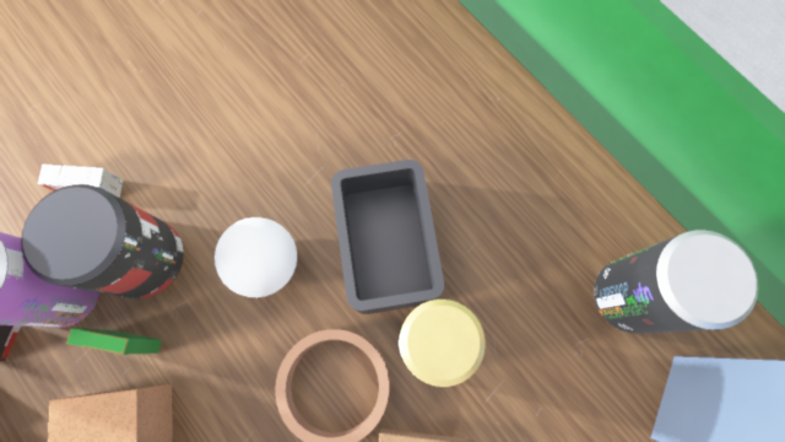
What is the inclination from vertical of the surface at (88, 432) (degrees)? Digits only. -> 90
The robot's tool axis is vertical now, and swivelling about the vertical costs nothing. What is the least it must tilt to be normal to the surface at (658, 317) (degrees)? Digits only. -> 90
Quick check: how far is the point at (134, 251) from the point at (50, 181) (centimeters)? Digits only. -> 14
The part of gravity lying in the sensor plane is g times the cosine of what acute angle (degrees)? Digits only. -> 76
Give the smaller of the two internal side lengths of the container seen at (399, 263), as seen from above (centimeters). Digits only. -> 6
